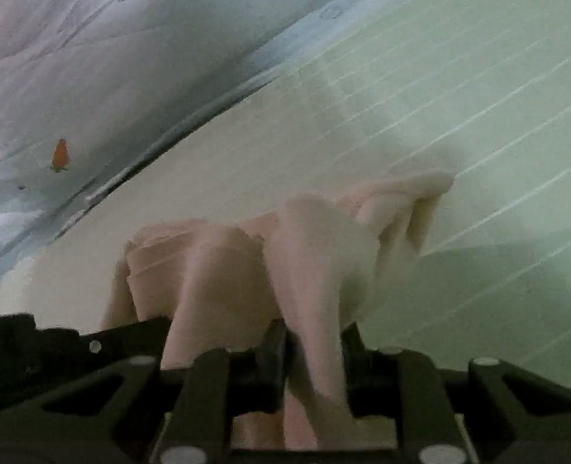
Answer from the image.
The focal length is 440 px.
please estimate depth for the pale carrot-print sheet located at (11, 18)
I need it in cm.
Somewhere near 47 centimeters.
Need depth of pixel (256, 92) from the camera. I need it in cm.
About 53 centimeters.
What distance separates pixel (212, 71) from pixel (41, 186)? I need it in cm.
Straight line: 37 centimeters.
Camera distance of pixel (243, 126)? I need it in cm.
Close to 49 centimeters.
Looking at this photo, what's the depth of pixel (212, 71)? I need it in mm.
I'd say 573 millimeters.
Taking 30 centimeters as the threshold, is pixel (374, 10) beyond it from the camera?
Yes
